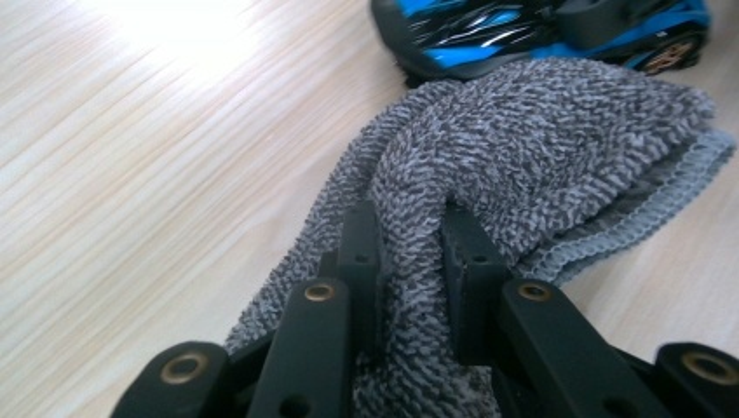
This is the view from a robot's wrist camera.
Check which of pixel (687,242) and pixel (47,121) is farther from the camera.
pixel (47,121)
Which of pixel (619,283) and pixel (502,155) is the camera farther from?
pixel (619,283)
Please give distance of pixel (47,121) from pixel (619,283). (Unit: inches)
approximately 9.8 in
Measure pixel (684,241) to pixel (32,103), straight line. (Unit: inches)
approximately 11.2 in
